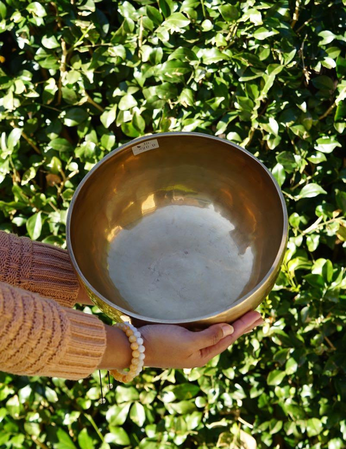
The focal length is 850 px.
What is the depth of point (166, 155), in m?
1.36
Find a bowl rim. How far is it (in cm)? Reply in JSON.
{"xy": [193, 319], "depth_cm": 112.4}
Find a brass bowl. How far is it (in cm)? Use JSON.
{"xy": [177, 231], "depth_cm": 136.5}
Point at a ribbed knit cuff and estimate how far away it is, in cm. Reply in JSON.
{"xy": [80, 347], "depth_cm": 112.7}
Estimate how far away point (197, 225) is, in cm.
137.1
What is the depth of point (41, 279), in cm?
128.4
